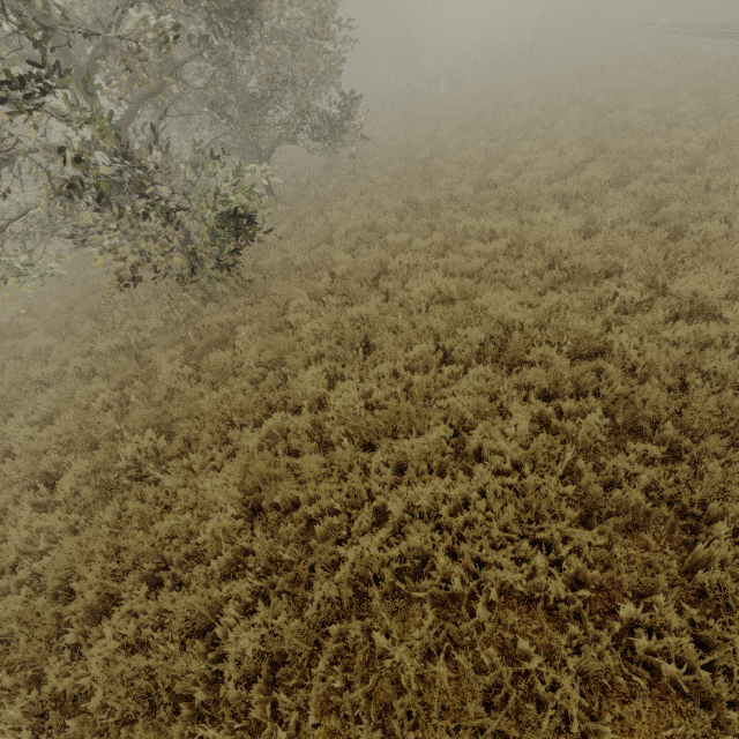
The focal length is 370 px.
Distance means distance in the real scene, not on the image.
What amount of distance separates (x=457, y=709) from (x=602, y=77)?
27.9 metres

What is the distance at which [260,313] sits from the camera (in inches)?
332

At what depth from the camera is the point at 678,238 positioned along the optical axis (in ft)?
24.5

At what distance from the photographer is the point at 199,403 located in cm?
632

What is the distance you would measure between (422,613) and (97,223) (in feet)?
28.9

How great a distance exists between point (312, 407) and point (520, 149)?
44.0ft

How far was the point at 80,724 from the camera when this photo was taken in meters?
3.41

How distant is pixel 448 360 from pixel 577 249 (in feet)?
11.7

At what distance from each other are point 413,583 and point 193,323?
763 cm

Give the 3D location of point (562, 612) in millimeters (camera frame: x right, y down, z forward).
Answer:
(1748, 2197, 3340)

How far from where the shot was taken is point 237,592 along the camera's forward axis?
4.03 metres

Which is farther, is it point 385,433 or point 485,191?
point 485,191

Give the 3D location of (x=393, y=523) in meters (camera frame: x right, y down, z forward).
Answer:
(0.27, 1.77, 4.24)

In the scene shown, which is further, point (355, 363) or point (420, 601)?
point (355, 363)

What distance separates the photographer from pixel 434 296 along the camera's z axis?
7.77 m

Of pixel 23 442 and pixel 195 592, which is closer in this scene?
pixel 195 592

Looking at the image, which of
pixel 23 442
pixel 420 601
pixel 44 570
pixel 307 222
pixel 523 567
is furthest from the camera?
pixel 307 222

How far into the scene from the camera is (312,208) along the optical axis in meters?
14.0

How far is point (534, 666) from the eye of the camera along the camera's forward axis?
9.50 ft

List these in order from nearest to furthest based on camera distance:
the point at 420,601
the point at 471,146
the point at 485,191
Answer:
the point at 420,601 < the point at 485,191 < the point at 471,146

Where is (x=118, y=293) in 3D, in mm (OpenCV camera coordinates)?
(-7285, -2194, 10719)

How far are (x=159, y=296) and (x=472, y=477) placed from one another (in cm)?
1025

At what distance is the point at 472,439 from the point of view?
189 inches
